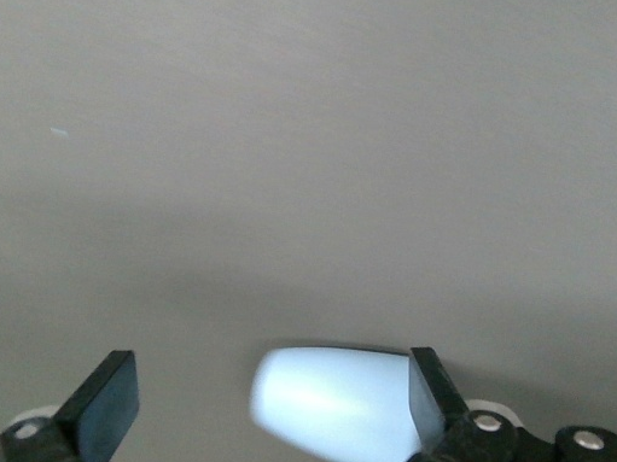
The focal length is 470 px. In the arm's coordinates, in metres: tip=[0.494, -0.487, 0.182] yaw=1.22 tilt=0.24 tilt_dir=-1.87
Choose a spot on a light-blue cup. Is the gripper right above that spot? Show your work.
Light-blue cup: at (336, 409)
Going straight down, the gripper lands at: (350, 261)
Offset right in the picture: about -0.001 m
Offset up in the picture: about -0.079 m
Picture right, in the arm's axes = (cos(yaw), sin(yaw)) = (cos(1.22), sin(1.22)) = (0.344, 0.939)
Picture up, in the arm's axes = (-sin(yaw), cos(yaw)) = (-0.939, 0.344)
Move = offset right * picture right + offset up * picture up = -0.001 * (0.344, 0.939) + (-0.079) * (-0.939, 0.344) = (0.074, -0.028) m
Target = tip + move = (0.494, -0.487) + (0.074, -0.028) = (0.568, -0.515) m
Length of the move = sqrt(0.074^2 + (-0.028)^2) = 0.079 m
Lined up (within 0.02 m)? 0.079 >= 0.02, so no
